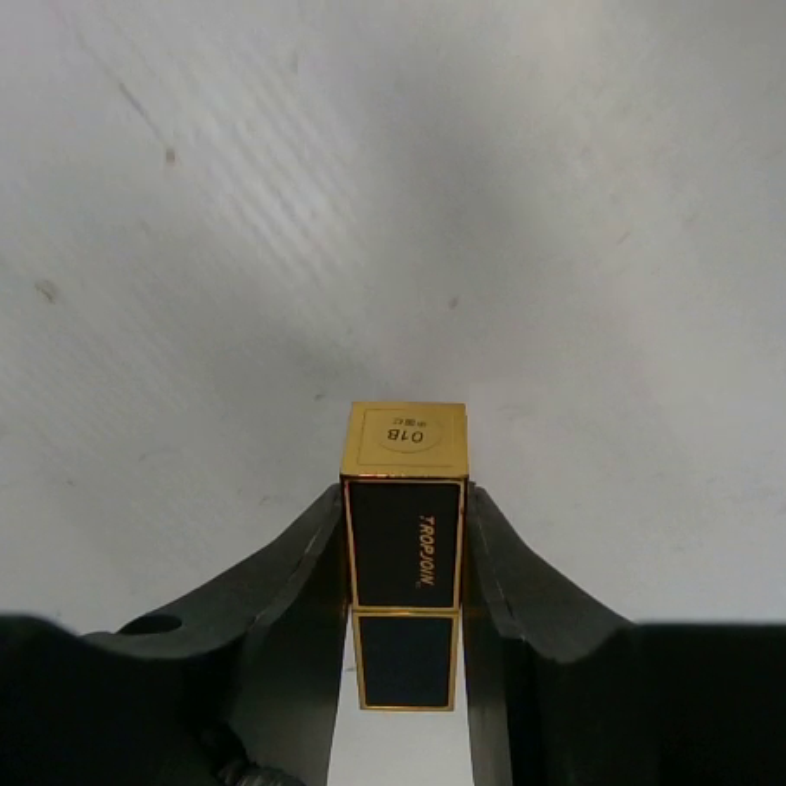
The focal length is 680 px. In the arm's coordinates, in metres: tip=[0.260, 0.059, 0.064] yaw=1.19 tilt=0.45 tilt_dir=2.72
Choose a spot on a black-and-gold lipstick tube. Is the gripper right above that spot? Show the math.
Black-and-gold lipstick tube: at (404, 554)
Spot straight below the gripper: (408, 501)
Offset right in the picture ≈ -0.001 m
Offset up in the picture ≈ 0.005 m, after correcting for the viewing angle (in raw pixels, the point is below the landing spot)
Picture right, in the arm's axes = (cos(yaw), sin(yaw)) = (cos(1.19), sin(1.19)) = (0.372, 0.928)
Picture up, in the arm's axes = (-sin(yaw), cos(yaw)) = (-0.928, 0.372)
Move = offset right · picture right + offset up · picture up = -0.001 · (0.372, 0.928) + 0.005 · (-0.928, 0.372) = (-0.005, 0.001) m
Target = tip + move = (0.260, 0.059) + (-0.005, 0.001) = (0.255, 0.060) m
Distance to move = √((-0.005)² + 0.001²) = 0.005 m
Lined up (within 0.02 m)? 0.005 < 0.02, so yes
